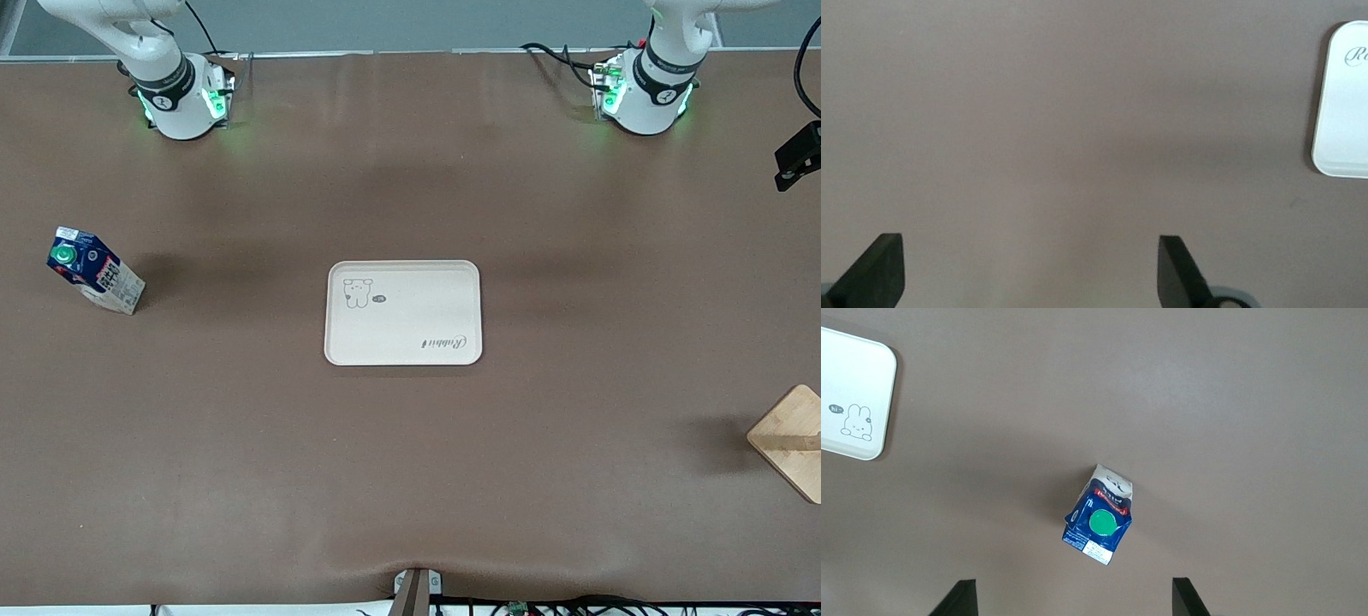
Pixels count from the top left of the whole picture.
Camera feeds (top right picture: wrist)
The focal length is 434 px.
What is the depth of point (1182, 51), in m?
0.61
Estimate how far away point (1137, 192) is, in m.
0.64
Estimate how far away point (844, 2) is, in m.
0.62
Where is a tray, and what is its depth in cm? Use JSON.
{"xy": [1367, 102], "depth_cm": 60.2}
